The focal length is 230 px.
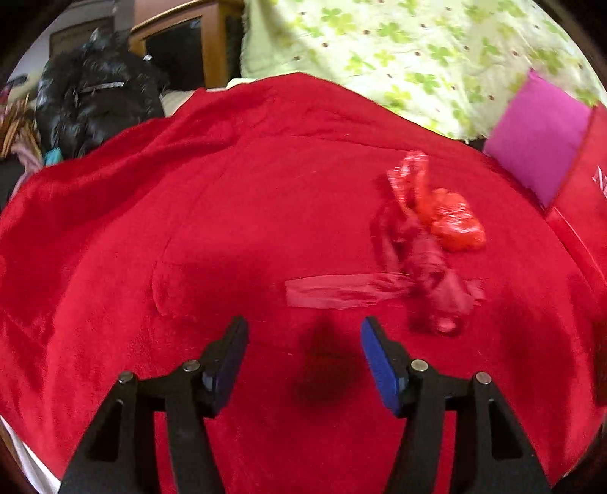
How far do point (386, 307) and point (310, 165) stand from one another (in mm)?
227

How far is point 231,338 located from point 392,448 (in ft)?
0.41

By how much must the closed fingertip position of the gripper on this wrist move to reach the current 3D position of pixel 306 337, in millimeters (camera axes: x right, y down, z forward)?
(3, 19, 29)

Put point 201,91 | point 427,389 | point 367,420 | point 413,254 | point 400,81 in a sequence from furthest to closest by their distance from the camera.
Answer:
point 400,81 → point 201,91 → point 413,254 → point 367,420 → point 427,389

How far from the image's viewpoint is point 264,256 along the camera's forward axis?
20.4 cm

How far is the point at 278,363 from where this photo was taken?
0.480 ft

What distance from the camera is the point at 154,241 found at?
0.21 metres

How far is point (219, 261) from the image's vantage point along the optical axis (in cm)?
19.9

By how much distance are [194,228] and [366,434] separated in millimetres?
239

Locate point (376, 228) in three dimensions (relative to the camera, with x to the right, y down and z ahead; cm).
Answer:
(7.7, -3.3, 23.3)

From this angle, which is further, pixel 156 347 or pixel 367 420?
pixel 156 347

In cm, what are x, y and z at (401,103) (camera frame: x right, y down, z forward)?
(31.3, -49.8, 56.9)

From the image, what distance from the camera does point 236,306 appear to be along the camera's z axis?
0.17 meters

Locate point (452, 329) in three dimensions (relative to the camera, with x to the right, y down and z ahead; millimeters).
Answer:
(108, 50, 139)

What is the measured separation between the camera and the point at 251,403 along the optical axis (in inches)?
5.07

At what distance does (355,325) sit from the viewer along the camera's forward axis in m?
0.17

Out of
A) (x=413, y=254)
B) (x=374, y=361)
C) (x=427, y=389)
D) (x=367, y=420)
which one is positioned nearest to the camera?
(x=427, y=389)

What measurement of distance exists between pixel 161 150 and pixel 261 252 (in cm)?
26.1

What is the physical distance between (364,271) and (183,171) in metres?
0.29

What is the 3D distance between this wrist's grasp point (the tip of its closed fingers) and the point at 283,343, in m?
0.04

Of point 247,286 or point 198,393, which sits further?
point 247,286

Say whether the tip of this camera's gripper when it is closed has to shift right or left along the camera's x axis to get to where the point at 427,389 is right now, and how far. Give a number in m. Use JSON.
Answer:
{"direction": "right", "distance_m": 0.042}

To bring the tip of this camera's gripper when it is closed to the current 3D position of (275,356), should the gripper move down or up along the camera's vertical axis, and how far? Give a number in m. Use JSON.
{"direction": "down", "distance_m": 0.030}

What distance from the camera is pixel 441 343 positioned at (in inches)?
6.00

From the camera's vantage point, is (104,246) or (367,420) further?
(104,246)

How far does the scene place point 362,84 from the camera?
55.1 centimetres

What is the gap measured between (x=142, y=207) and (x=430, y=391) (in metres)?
0.33
